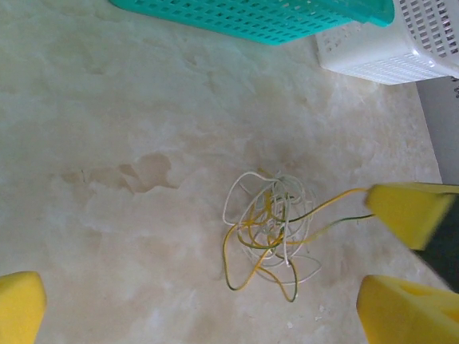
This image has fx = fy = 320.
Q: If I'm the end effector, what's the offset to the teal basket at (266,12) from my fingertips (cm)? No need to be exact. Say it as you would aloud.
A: five centimetres to the right; eight centimetres up; twenty-one centimetres forward
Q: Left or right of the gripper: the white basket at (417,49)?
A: right
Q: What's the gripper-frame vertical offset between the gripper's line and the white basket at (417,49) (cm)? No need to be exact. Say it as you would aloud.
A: five centimetres up
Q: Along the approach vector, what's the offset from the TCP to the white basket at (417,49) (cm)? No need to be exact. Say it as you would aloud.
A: twenty-four centimetres
